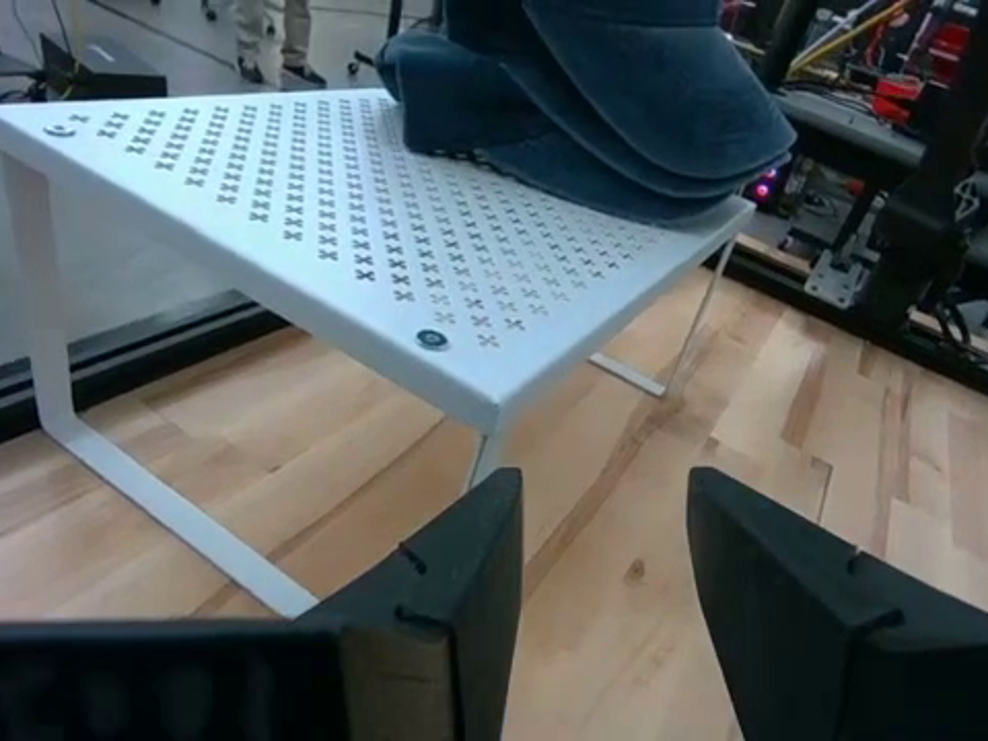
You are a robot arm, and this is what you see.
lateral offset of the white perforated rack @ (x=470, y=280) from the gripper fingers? 3.7 cm left
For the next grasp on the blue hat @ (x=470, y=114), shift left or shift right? left
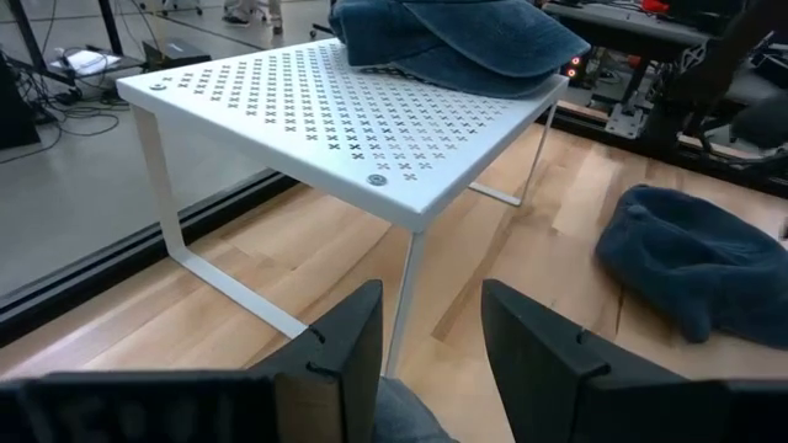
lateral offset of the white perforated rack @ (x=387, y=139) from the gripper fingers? 1.6 cm left
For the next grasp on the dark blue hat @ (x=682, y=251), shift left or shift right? right
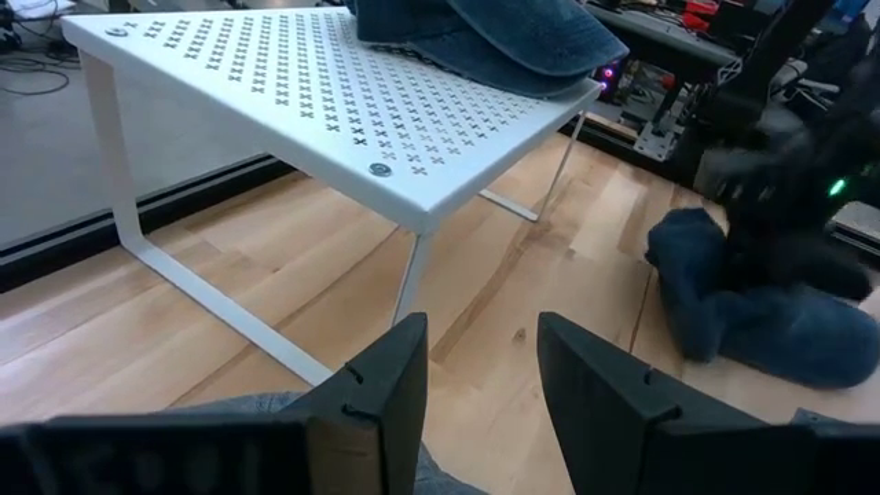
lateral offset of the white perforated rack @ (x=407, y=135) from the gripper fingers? 2.8 cm left
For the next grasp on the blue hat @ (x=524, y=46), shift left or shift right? right
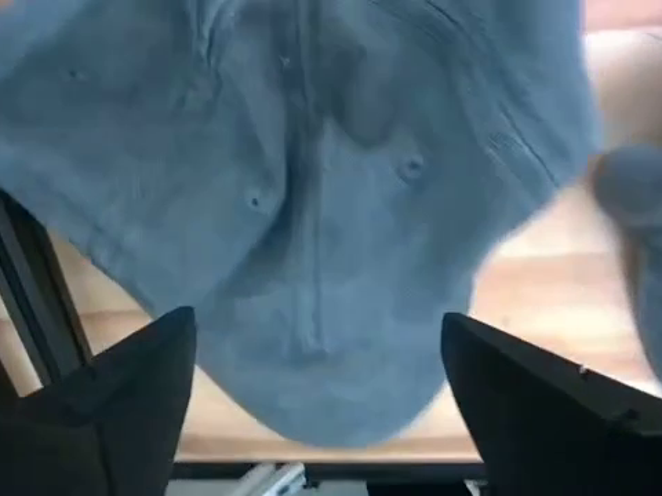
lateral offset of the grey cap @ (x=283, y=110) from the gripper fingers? 1.0 cm left
